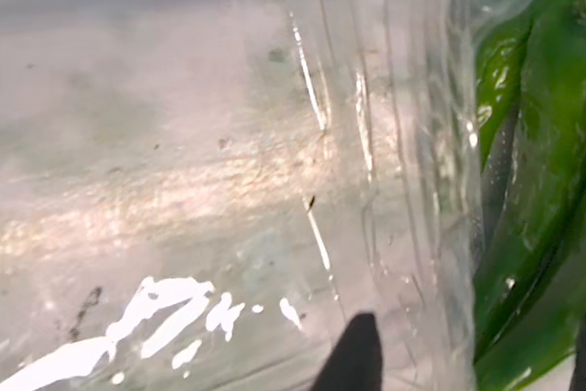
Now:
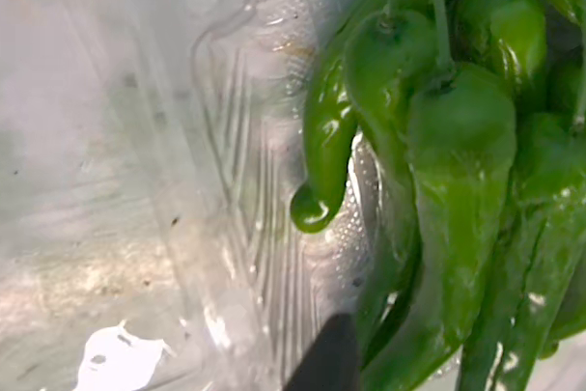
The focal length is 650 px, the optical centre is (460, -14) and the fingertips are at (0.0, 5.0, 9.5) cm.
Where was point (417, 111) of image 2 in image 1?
out of view
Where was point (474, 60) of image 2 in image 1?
out of view
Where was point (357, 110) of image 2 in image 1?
[524, 98]
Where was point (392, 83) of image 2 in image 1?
out of view
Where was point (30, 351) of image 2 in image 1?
[153, 331]
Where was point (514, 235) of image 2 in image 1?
out of view
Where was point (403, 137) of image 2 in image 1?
[584, 131]
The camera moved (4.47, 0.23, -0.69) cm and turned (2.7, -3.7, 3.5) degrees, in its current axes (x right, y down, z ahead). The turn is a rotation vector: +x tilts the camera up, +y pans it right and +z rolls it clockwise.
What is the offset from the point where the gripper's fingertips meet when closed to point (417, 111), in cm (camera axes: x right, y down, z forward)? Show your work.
Same point in image 1: out of view, so can't triangulate
Estimated depth ≈ 13.5 cm
Right of the camera ≈ -0.9 cm
Down from the camera ≈ 2.4 cm
From the fingertips = (right, down, depth) - fingertips = (-0.9, 2.4, 13.5) - (0.0, 5.0, 9.5) = (-0.9, -2.6, 4.0) cm
Between the fingers? no
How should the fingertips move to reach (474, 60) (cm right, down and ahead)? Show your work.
Same point in image 1: out of view, so can't triangulate
Estimated depth ≈ 14.4 cm
Right of the camera = (x - centre x) * depth / focal length = (474 - 460) * 14.4 / 650 = 0.3 cm
Down from the camera = (y - centre y) * depth / focal length = (60 - (-14)) * 14.4 / 650 = 1.6 cm
From the fingertips = (right, down, depth) - fingertips = (0.3, 1.6, 14.4) - (0.0, 5.0, 9.5) = (0.3, -3.4, 4.9) cm
Between the fingers? no
